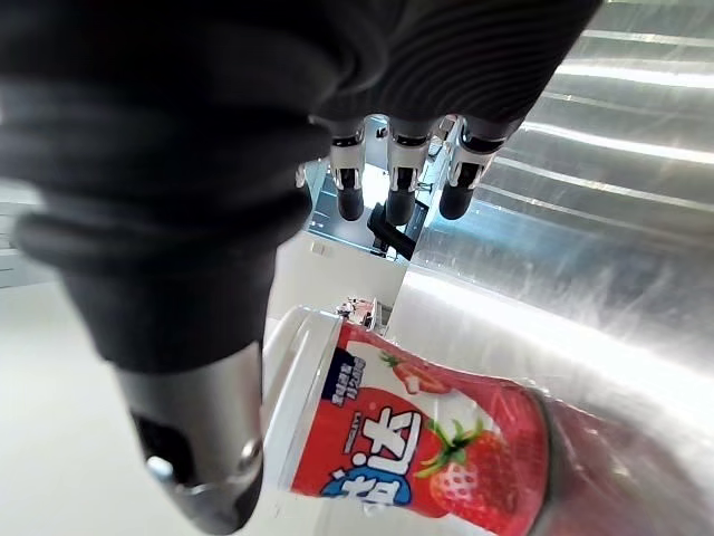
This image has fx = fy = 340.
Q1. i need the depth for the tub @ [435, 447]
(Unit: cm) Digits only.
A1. 9.2

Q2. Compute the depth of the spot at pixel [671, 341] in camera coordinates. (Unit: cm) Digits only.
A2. 10.3

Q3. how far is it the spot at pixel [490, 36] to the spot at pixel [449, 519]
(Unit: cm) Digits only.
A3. 16.8

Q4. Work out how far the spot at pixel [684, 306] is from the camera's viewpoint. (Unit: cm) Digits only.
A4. 10.2

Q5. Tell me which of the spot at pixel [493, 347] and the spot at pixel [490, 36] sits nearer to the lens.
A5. spot at pixel [490, 36]

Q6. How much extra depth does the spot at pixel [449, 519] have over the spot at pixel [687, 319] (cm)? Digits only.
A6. 4.3

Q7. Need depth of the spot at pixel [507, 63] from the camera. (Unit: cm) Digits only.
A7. 7.3

